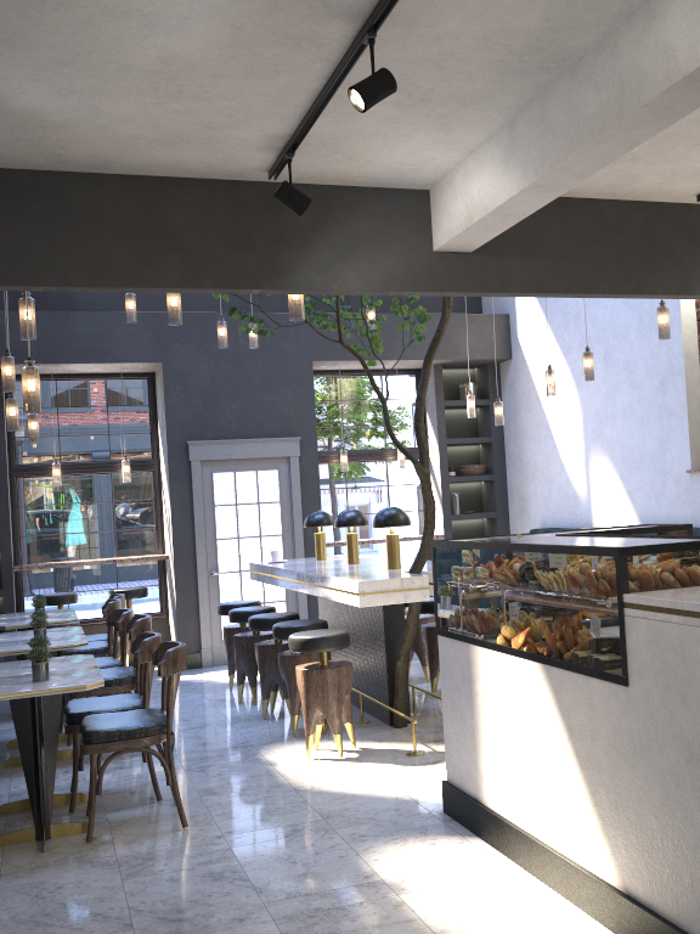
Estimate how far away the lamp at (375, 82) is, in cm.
338.1
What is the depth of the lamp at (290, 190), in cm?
449.5
